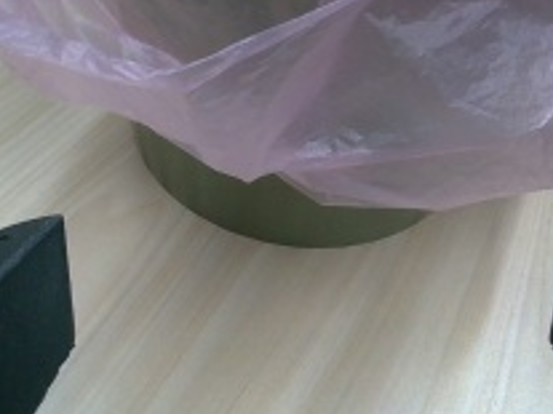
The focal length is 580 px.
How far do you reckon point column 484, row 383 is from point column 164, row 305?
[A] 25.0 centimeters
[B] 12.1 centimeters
B
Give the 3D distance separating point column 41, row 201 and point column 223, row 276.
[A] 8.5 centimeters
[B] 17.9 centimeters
A
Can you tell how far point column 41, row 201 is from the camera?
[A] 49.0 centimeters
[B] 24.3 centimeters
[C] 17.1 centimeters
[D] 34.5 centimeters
B
